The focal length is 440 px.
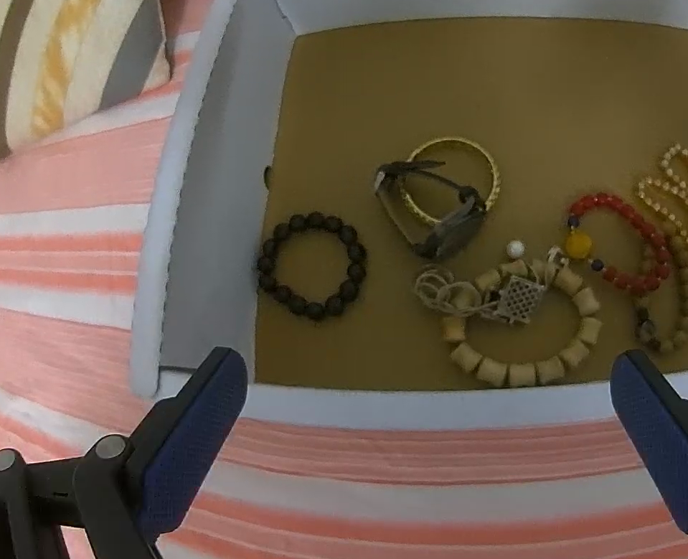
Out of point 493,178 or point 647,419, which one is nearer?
point 647,419

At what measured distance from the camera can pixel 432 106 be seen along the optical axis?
29.9cm

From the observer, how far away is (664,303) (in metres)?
0.227

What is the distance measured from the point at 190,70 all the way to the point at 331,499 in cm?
27.5

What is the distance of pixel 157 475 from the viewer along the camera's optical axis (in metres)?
0.075

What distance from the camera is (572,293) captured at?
238 mm

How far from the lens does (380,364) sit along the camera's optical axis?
267mm

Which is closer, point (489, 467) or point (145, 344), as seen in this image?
point (145, 344)

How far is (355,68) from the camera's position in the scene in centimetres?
32.3

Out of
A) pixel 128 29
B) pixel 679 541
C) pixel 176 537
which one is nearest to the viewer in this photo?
pixel 679 541

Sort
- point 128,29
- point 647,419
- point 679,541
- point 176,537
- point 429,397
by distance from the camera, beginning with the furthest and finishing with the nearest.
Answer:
point 128,29, point 176,537, point 679,541, point 429,397, point 647,419

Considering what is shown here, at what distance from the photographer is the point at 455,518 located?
236mm

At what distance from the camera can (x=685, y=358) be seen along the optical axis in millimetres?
216

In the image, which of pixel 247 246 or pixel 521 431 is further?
pixel 247 246

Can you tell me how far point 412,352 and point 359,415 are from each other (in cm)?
10.0

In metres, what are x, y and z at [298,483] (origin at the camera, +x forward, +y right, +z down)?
(0.265, -0.034, 0.131)

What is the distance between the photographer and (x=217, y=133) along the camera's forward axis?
0.822 ft

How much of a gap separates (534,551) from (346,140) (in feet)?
1.003

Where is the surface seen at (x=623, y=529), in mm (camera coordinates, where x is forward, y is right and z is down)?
(205, 162, 165)

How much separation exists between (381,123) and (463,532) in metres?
0.282

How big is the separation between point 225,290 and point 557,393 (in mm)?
191

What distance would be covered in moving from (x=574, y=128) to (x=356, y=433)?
25.3 centimetres

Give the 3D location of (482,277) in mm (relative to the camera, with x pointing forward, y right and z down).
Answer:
(255, 82, -1)
